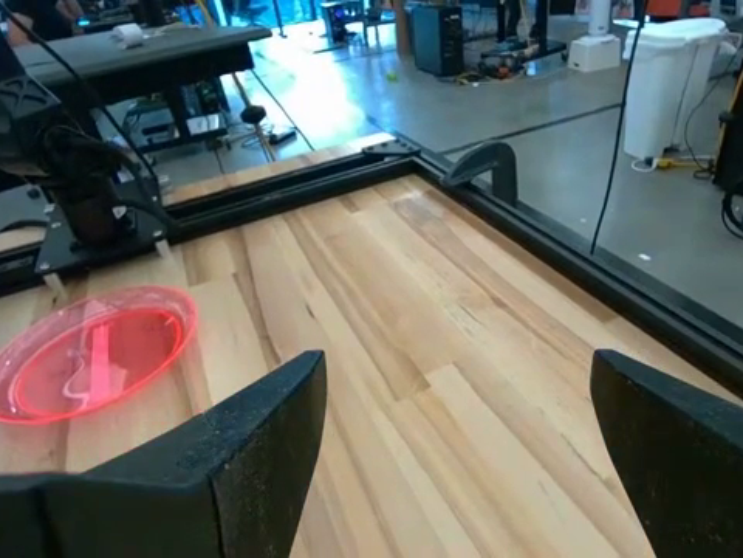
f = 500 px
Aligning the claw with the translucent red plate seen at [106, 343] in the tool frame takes 269mm left and 137mm down.
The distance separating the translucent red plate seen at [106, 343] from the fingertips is 407mm.
